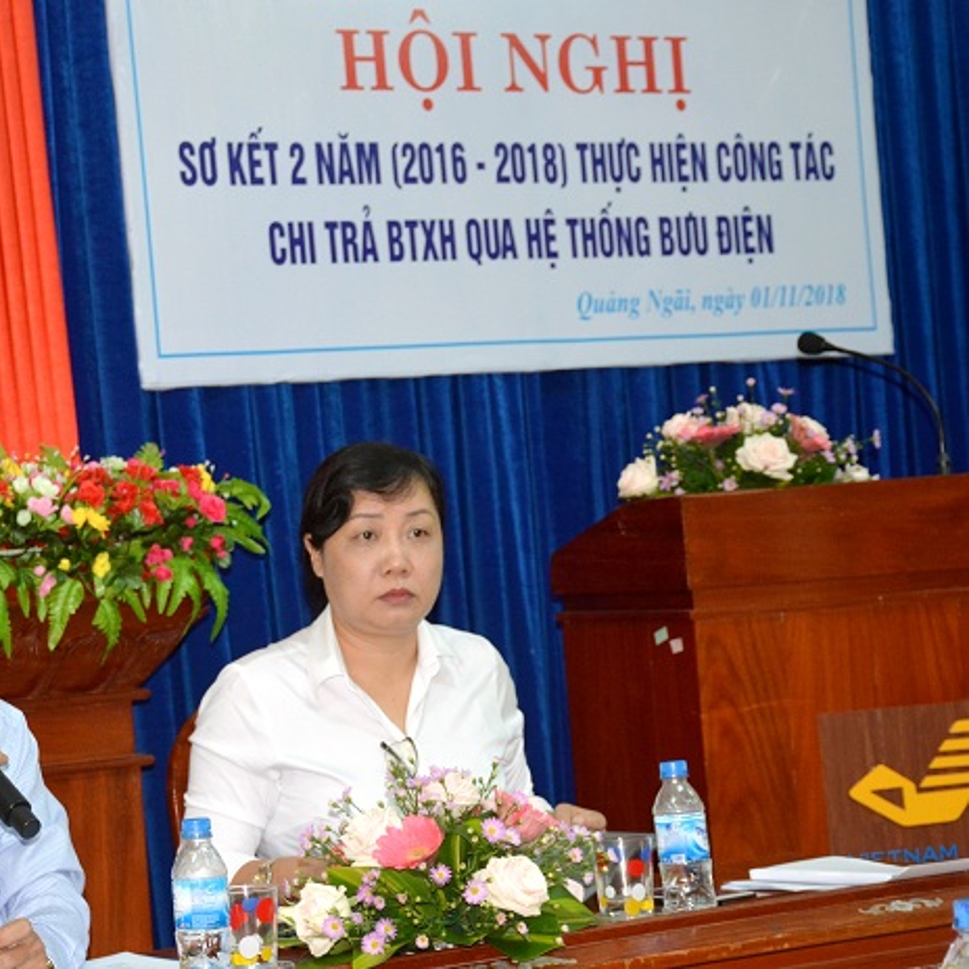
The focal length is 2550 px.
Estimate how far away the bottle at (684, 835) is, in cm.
283.0
